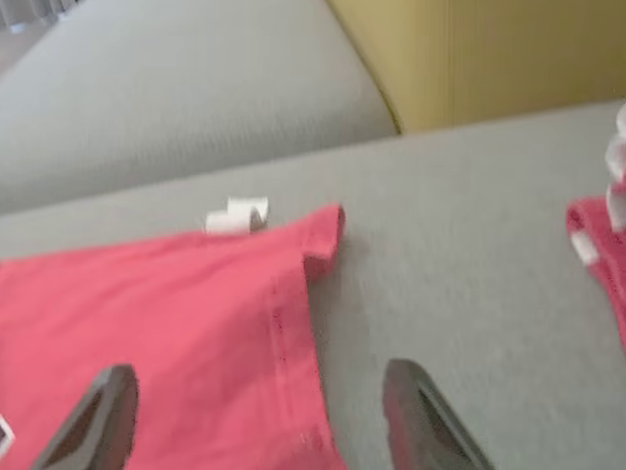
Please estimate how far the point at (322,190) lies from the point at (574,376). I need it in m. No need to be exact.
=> Around 0.20 metres.
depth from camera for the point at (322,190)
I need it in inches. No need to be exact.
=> Around 16 inches.
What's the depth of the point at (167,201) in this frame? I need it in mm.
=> Around 427 millimetres.
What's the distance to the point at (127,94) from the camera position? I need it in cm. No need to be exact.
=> Around 71 centimetres.
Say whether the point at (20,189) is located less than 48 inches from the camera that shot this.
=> Yes.
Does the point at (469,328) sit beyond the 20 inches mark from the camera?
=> No.
